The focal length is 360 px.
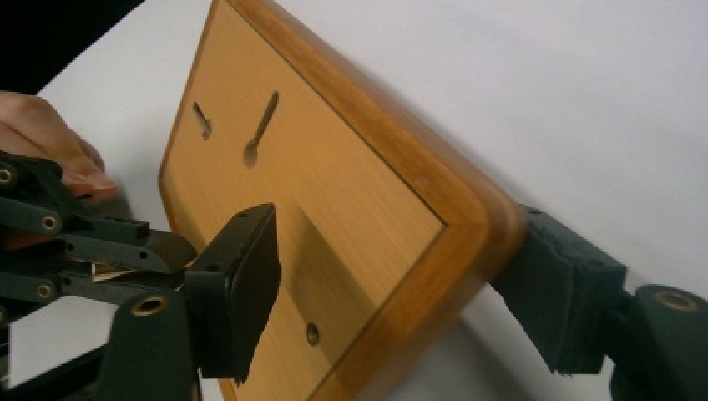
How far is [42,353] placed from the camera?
0.22m

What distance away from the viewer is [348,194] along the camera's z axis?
4.24 inches

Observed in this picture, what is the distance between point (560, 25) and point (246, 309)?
0.19m

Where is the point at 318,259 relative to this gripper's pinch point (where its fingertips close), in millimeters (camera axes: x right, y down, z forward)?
(-20, 12, 3)

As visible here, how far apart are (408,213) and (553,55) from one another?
129 millimetres

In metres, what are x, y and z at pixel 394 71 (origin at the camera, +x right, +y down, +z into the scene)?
(0.023, -0.072, 0.203)

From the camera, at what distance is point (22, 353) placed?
225mm

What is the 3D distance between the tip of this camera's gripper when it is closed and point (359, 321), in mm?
30

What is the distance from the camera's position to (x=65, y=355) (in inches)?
8.25

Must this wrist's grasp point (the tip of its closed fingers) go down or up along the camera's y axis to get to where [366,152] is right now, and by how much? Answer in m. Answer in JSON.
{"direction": "up", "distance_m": 0.020}

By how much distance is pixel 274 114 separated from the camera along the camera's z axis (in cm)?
13.6

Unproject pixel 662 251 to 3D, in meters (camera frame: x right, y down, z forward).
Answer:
(0.100, 0.017, 0.117)

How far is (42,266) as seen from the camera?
0.503 feet

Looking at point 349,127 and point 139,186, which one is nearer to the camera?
point 349,127

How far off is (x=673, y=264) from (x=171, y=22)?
42.4 cm

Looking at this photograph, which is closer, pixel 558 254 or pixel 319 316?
pixel 558 254

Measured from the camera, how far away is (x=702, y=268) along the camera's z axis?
111 millimetres

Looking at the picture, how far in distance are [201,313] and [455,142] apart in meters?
0.13

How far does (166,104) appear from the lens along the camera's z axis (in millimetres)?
292

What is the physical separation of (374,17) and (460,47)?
7.0 centimetres

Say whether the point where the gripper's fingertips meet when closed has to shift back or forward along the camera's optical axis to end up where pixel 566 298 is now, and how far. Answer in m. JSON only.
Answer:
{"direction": "back", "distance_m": 0.048}

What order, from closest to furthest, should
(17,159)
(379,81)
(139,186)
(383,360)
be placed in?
(383,360) → (17,159) → (379,81) → (139,186)

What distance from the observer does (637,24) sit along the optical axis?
0.16 meters

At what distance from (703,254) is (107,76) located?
17.90 inches

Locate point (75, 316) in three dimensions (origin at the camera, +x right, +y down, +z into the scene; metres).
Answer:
(-0.170, 0.072, 0.221)

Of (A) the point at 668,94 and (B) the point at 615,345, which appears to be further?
(A) the point at 668,94

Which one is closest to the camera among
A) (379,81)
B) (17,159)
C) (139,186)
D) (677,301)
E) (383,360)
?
(677,301)
